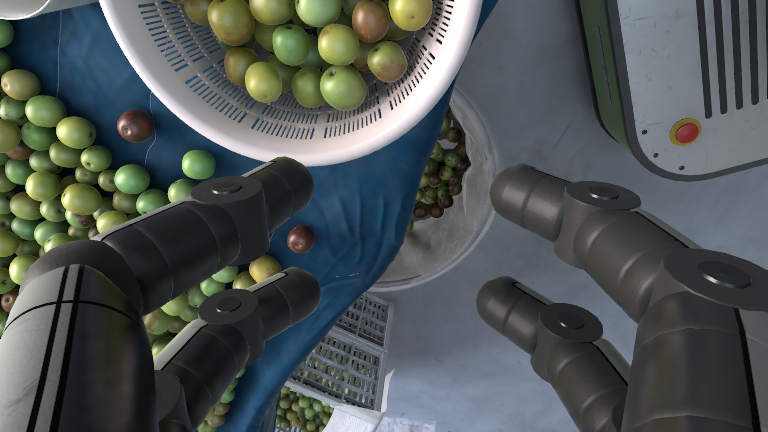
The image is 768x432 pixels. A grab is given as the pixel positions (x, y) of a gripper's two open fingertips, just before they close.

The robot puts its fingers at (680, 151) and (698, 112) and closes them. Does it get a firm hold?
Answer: Yes

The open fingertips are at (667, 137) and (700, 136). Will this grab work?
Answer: Yes

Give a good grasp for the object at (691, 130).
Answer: [[671, 146], [699, 117]]

